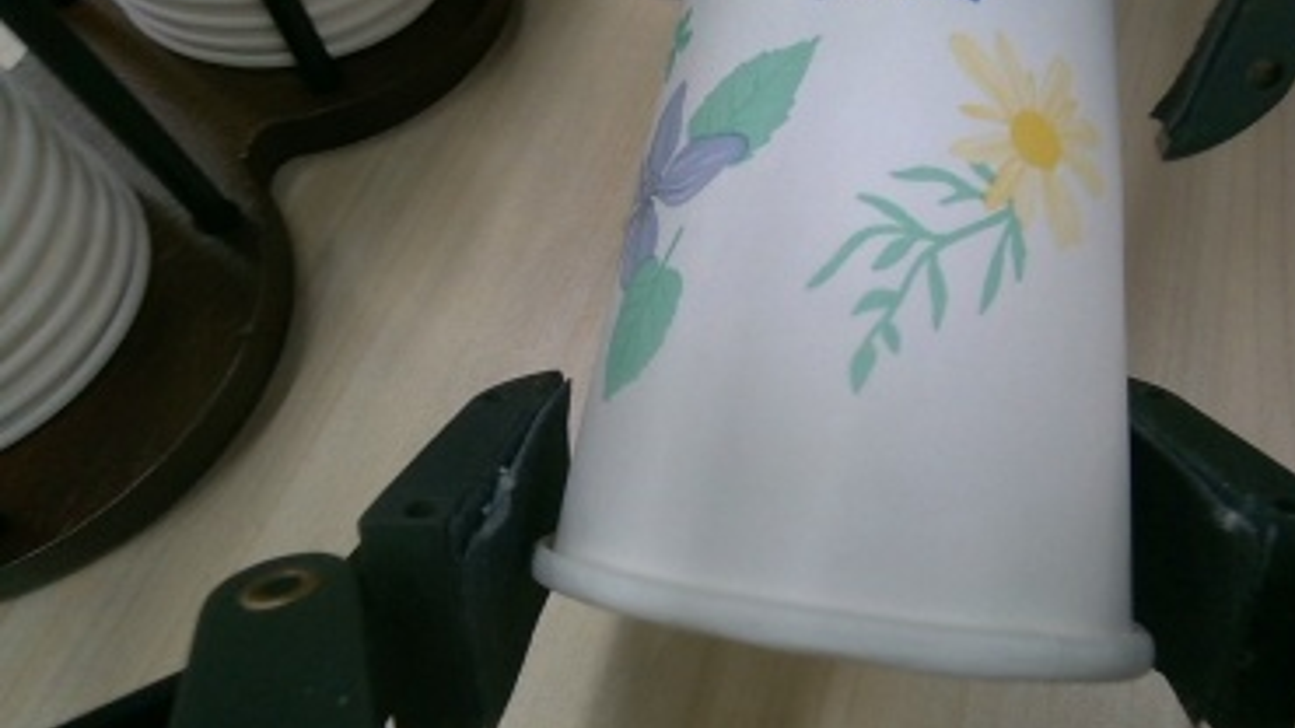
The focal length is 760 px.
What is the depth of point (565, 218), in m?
0.166
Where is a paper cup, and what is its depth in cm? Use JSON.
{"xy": [848, 488], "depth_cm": 5.3}
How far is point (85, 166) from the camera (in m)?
0.131
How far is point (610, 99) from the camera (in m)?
0.181
